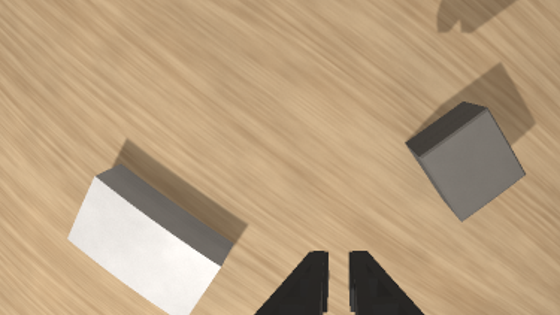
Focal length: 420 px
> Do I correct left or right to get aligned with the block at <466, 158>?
right
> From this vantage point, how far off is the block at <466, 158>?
20.4 cm
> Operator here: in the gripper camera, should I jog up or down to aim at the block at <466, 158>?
up
